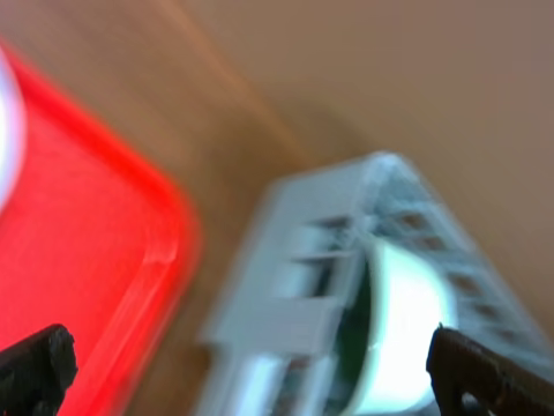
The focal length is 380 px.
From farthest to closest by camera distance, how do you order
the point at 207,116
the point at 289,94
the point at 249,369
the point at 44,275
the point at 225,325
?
the point at 289,94 > the point at 207,116 > the point at 225,325 > the point at 249,369 > the point at 44,275

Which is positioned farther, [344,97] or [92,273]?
[344,97]

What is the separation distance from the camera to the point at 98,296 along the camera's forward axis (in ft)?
0.700

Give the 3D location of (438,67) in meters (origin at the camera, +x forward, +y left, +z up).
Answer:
(0.270, -0.113, 0.099)

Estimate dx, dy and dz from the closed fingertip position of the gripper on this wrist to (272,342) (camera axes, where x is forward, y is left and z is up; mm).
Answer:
(132, -4, -47)

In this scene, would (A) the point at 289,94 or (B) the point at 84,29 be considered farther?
(A) the point at 289,94

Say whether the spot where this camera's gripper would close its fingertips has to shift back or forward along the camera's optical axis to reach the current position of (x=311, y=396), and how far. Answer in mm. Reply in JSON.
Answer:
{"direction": "forward", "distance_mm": 94}

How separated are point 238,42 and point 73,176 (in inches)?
7.07

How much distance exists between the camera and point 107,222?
226 mm

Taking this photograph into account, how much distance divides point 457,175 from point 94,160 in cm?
29.1

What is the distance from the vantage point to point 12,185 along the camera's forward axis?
0.636ft

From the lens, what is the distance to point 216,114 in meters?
0.305

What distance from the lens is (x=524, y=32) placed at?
23.5 cm

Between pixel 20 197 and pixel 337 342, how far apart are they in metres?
0.191

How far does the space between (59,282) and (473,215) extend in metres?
0.346

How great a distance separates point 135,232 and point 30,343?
0.546ft

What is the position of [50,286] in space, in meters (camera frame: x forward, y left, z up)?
(0.197, 0.125, -0.043)

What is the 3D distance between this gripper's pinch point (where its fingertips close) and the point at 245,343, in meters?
0.155

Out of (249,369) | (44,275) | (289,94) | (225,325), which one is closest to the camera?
(44,275)

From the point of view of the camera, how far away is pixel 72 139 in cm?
22.1

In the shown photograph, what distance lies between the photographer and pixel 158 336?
9.20 inches

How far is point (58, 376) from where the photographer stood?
0.084 m

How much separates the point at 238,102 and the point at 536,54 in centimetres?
21.2

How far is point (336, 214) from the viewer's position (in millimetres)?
269

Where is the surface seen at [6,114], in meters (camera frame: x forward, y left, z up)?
(0.181, 0.139, 0.048)

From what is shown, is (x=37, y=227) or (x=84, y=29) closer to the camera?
(x=37, y=227)

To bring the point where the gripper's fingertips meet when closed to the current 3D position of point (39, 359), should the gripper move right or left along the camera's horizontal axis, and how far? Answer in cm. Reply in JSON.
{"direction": "left", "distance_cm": 4.4}
